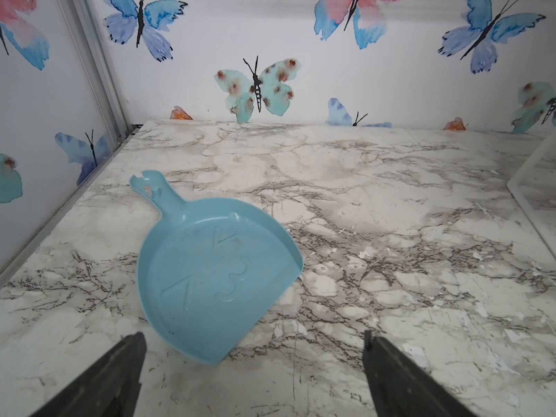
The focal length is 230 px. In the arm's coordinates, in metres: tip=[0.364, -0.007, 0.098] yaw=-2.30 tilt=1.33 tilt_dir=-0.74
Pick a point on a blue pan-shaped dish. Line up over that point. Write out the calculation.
Blue pan-shaped dish: at (220, 259)
Going straight down, the gripper lands at: (248, 405)
Offset right in the image ≈ -0.029 m
Offset up in the image ≈ 0.107 m
Image right, in the arm's axes = (cos(yaw), sin(yaw)) = (cos(-2.30), sin(-2.30)) = (-0.666, -0.746)
Image up, in the arm's axes = (-sin(yaw), cos(yaw)) = (0.746, -0.666)
Move = offset right * image right + offset up * image up = -0.029 * (-0.666, -0.746) + 0.107 * (0.746, -0.666) = (0.099, -0.050) m
Target = tip + move = (0.364, -0.007) + (0.099, -0.050) = (0.463, -0.057) m
Length of the move = sqrt(0.099^2 + (-0.050)^2) = 0.111 m
Lined up before the move (within 0.02 m)? 0.111 >= 0.02, so no
